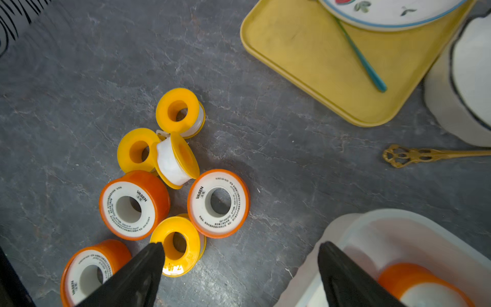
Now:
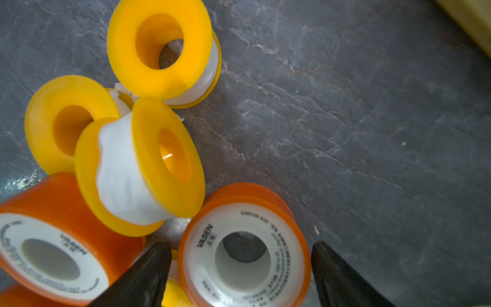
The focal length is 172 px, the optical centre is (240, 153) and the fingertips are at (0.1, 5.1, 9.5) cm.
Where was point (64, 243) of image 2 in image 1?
[137, 196]
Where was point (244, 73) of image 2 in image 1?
[216, 119]
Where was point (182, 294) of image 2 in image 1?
[190, 223]
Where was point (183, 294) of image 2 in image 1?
[190, 223]
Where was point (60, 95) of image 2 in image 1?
[133, 136]
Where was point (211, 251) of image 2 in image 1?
[203, 199]
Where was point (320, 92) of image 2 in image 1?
[251, 123]
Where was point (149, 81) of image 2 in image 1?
[173, 126]
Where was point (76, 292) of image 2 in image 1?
[136, 231]
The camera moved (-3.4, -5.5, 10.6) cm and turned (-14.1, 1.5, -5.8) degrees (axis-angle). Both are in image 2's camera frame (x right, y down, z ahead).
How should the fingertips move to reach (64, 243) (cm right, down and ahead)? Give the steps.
In image 1: (137, 196)
Lens distortion: small
With the camera's turn undone = (137, 196) rotated by (14.1, -1.5, 5.8) degrees = (132, 143)
Shift in y = 143 − 243 = -100 px
Pixels from centre = 143 − 153 = -10 px
Depth = (focal length × move down − pixels from centre × move ahead) / shift = (172 × (-5.5) − (-10) × 10.6) / (-100) = (-946 − (-106)) / (-100) = -840 / (-100) = 8.4 cm
Right of the camera ≈ -8.6 cm
Down from the camera ≈ 4.2 cm
Offset = (right, down, depth) − fingertips = (-8.6, 4.2, 8.4) − (0.1, 5.1, 9.5) = (-8.7, -0.9, -1.1) cm
Between the fingers? no
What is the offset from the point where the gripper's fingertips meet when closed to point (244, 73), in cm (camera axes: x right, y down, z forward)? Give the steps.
In image 1: (216, 119)
Lens distortion: small
With the camera's turn undone = (216, 119) rotated by (14.1, -1.5, 5.8) degrees = (215, 69)
Shift in x = 215 − 244 = -29 px
Pixels from centre = 215 − 240 = -25 px
Depth = (focal length × move right − pixels from centre × move ahead) / shift = (172 × (-3.4) − (-25) × 10.6) / (-29) = (-584.8 − (-265)) / (-29) = -319.8 / (-29) = 11.0 cm
Right of the camera ≈ 0.2 cm
Down from the camera ≈ -4.7 cm
Offset = (right, down, depth) − fingertips = (0.2, -4.7, 11.0) − (0.1, 5.1, 9.5) = (0.1, -9.8, 1.5) cm
Between the fingers? no
